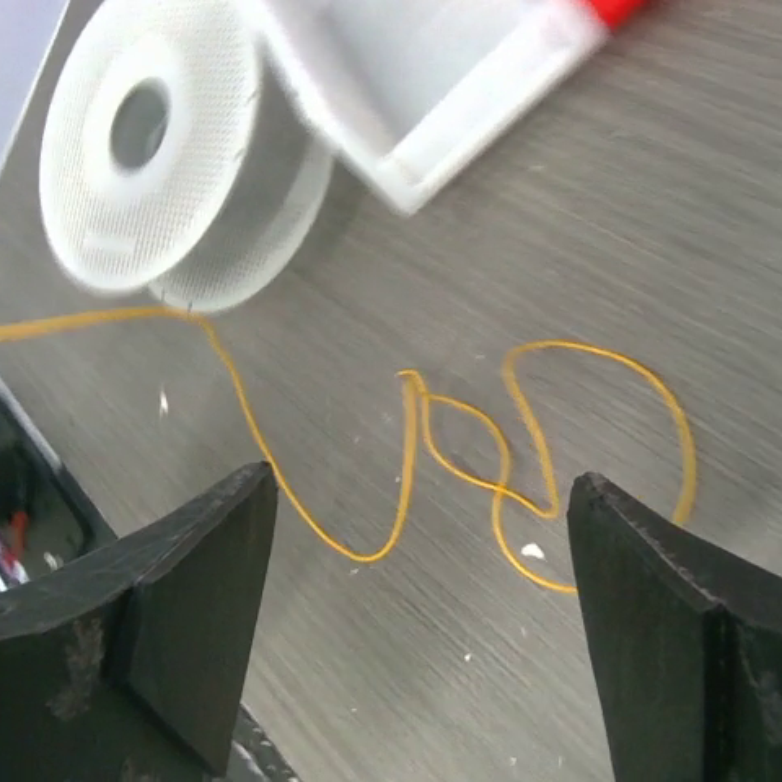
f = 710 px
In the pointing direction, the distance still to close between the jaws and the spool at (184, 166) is 26.2 centimeters.
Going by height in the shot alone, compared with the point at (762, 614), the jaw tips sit higher.
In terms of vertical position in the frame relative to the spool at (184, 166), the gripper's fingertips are further down.
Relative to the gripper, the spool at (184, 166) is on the left.
